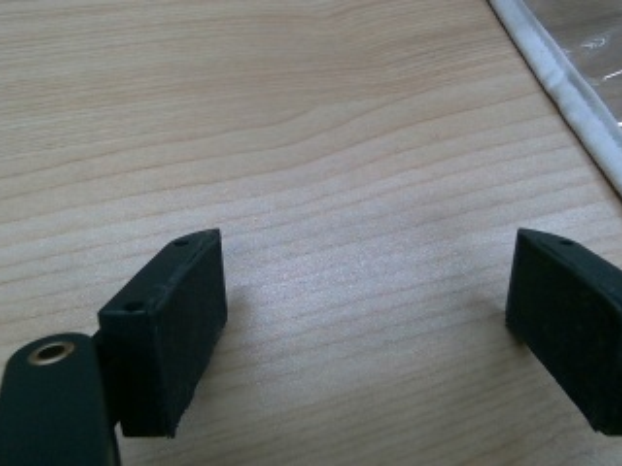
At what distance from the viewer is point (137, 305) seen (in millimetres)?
74

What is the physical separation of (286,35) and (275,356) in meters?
0.146

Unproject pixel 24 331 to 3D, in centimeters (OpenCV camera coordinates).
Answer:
(-8.7, 3.0, 13.0)

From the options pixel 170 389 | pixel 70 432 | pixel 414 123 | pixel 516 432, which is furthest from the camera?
pixel 414 123

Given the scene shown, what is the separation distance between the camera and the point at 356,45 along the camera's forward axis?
0.641ft

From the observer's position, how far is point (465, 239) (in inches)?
6.10

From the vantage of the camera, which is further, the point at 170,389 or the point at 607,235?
the point at 607,235

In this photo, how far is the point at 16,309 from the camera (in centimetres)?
13.2

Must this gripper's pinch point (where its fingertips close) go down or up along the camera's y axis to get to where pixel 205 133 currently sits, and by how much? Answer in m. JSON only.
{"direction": "up", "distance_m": 0.047}

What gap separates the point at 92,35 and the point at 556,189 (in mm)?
210

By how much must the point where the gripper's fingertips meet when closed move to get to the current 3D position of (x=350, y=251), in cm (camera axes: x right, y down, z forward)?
(0.0, -0.1, 3.2)

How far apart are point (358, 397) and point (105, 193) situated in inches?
4.36

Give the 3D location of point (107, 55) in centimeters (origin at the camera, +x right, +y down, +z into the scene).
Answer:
(-8.8, -7.7, 18.6)

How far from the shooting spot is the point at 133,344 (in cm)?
7.2

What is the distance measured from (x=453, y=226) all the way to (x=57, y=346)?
131 mm

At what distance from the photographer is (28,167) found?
0.155 meters

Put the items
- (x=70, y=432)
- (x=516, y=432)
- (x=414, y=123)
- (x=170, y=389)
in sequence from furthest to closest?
(x=414, y=123) → (x=516, y=432) → (x=170, y=389) → (x=70, y=432)

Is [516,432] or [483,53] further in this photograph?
[483,53]

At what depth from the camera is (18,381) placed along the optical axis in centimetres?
6.2

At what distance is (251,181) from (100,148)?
5.9 centimetres

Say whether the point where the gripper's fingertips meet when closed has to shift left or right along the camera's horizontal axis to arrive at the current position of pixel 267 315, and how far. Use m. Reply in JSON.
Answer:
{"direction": "left", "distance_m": 0.028}

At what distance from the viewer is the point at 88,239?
14.3cm

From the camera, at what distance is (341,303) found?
13.7 centimetres

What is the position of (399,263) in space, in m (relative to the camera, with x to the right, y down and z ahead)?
(0.031, 0.010, 0.145)

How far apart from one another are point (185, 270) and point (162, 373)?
20 millimetres

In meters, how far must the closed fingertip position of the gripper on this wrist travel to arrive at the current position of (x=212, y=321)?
0.041

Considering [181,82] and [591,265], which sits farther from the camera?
[181,82]
